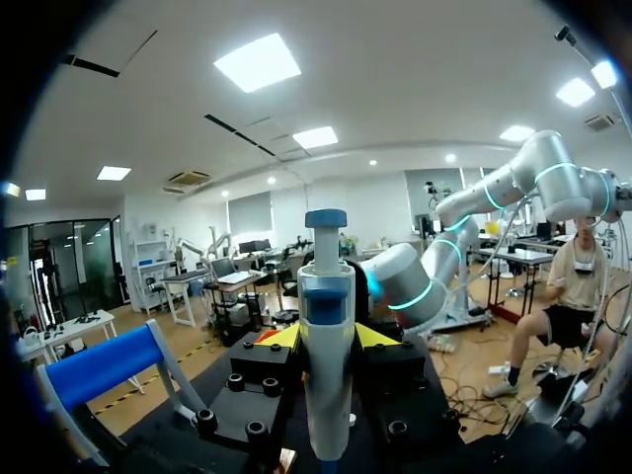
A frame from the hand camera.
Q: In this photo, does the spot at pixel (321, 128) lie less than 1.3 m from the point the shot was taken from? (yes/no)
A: no
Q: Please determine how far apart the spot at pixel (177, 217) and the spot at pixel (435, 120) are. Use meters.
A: 5.84
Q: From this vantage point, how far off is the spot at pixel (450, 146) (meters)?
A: 3.11
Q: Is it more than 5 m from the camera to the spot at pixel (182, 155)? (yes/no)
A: no
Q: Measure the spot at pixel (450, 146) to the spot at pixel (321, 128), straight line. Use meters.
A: 2.47
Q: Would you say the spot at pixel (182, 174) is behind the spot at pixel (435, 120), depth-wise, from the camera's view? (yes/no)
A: yes
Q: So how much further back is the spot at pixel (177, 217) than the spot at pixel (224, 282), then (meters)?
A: 2.29
